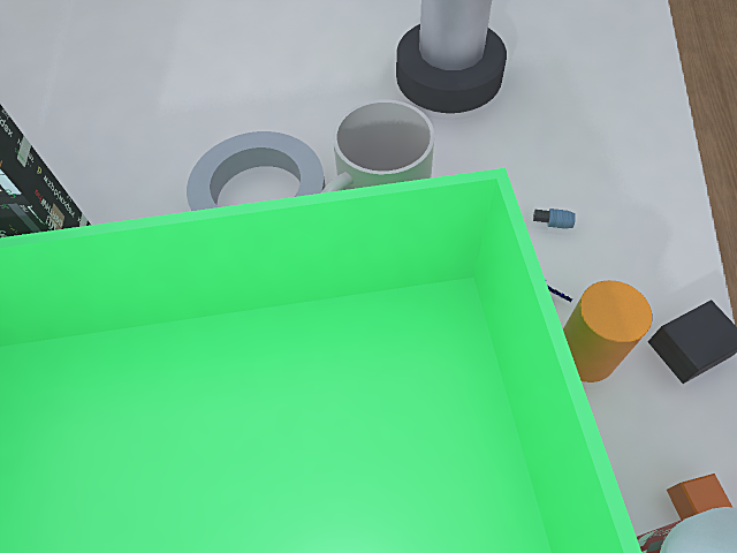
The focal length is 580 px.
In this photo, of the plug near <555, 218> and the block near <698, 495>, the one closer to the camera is the block.
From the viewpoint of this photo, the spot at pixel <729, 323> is 0.40 metres away.
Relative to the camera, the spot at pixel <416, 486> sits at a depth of 0.38 metres.
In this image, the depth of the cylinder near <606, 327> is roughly 0.36 metres.
